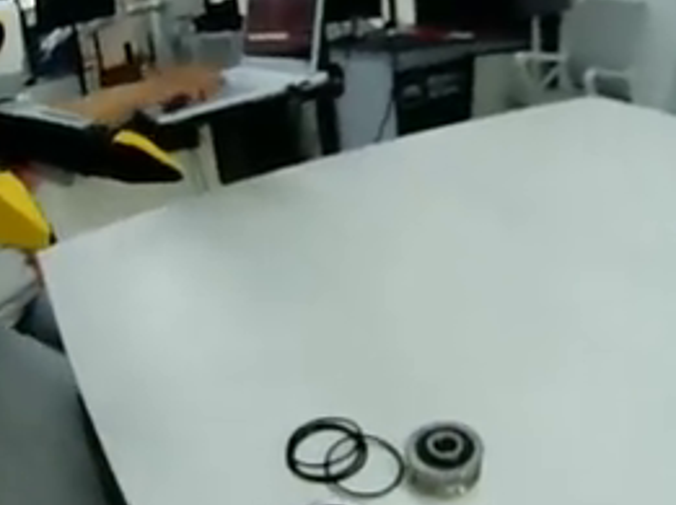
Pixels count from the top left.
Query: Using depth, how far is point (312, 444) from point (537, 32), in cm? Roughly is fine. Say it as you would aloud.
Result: two hundred thirty-five centimetres
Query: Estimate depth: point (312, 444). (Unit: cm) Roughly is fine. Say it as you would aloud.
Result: thirty-one centimetres
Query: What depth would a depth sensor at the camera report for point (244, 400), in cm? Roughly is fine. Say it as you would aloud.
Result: thirty-four centimetres
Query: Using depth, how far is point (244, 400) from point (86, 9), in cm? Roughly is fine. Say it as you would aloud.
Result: three hundred twenty-nine centimetres
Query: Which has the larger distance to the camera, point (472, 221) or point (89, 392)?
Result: point (472, 221)
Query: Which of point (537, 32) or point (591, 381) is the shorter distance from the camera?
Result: point (591, 381)
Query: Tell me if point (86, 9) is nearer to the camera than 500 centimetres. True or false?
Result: true
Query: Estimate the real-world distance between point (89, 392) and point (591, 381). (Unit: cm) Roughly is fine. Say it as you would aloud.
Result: thirty-five centimetres
